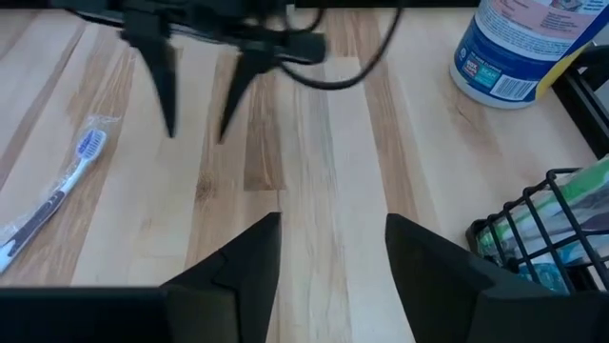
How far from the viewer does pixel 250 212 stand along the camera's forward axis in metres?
0.28

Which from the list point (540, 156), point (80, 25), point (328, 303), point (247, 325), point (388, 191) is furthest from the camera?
point (80, 25)

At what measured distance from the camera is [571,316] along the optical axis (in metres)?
0.04

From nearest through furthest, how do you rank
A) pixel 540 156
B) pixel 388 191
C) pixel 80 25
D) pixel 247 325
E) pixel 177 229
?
pixel 247 325
pixel 177 229
pixel 388 191
pixel 540 156
pixel 80 25

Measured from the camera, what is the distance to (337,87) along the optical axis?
0.35 m

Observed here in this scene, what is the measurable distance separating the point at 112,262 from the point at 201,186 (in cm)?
9.4

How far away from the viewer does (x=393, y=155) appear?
0.31 m

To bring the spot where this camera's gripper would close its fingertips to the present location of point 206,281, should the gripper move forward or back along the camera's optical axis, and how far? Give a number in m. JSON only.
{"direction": "back", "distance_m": 0.050}

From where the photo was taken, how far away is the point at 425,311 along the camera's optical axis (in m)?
0.08

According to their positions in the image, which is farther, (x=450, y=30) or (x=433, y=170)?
(x=450, y=30)

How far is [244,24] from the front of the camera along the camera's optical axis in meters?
0.23

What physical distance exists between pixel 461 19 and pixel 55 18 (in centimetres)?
56.0

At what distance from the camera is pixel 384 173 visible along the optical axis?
0.30 metres

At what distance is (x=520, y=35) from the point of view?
11.01 inches

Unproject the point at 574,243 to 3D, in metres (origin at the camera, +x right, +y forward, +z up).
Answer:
(0.167, 0.190, -0.044)

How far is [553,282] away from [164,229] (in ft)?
0.97

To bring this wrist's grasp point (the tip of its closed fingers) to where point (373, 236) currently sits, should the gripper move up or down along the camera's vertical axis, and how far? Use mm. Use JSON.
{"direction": "down", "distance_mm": 37}

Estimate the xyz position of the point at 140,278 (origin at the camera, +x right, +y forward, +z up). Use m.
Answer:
(-0.132, 0.244, -0.085)

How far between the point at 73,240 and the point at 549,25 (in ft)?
1.46

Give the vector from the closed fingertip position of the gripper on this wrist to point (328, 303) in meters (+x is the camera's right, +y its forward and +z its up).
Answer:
(0.008, 0.129, -0.083)

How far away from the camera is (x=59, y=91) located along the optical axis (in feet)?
1.13

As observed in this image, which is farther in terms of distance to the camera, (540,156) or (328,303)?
(540,156)

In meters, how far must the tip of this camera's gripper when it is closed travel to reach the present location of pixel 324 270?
0.15

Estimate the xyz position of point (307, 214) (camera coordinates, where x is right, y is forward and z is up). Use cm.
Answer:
(0.2, 27.6, -3.8)

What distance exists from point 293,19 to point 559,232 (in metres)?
0.38

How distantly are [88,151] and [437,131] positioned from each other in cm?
34.9

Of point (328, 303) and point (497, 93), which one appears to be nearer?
point (328, 303)
